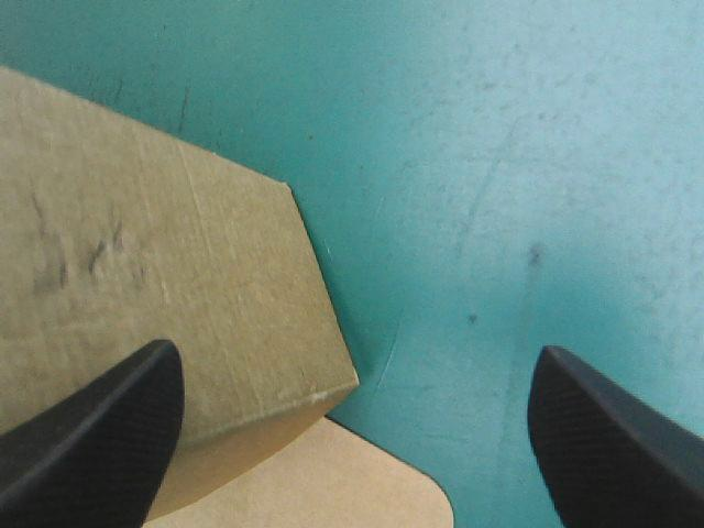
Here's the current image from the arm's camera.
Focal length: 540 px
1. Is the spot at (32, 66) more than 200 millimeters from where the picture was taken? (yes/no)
Yes
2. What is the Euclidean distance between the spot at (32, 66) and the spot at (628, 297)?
355 millimeters
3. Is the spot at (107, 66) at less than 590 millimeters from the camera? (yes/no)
Yes
